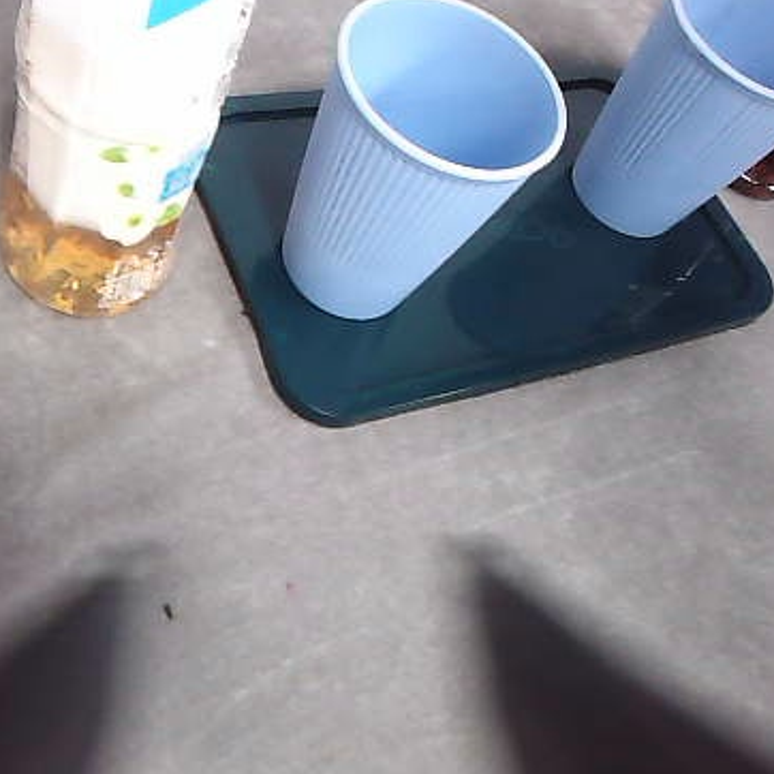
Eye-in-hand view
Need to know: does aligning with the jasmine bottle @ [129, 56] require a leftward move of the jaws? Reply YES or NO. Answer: YES
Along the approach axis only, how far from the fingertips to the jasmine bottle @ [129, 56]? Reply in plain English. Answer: Along the tool axis, the jasmine bottle @ [129, 56] sits beyond the tool tip by 16.1 centimetres.
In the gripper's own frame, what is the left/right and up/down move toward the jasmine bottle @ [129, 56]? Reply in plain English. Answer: To center the jasmine bottle @ [129, 56] on the tool axis, the gripper moves 4.7 centimetres to the left and 5.0 centimetres up.
